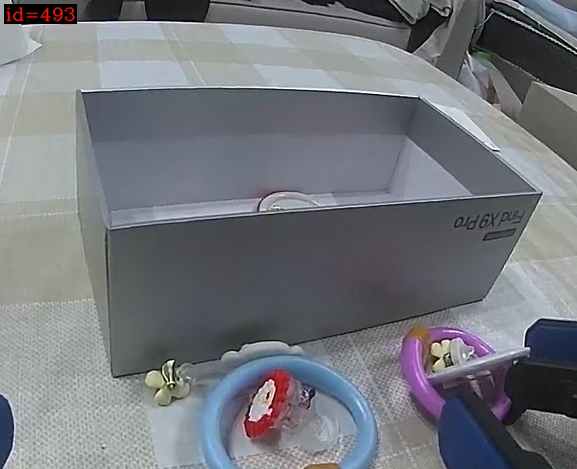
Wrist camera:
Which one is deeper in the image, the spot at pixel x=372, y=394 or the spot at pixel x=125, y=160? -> the spot at pixel x=125, y=160
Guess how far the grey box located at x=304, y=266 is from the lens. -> 6.3 inches
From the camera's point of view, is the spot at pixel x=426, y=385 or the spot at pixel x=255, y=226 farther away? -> the spot at pixel x=426, y=385
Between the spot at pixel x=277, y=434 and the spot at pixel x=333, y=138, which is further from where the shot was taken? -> the spot at pixel x=333, y=138
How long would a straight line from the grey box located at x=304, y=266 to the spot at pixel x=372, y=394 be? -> 2.3 inches
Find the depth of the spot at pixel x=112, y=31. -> 19.0 inches
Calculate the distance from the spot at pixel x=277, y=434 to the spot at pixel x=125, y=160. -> 5.3 inches
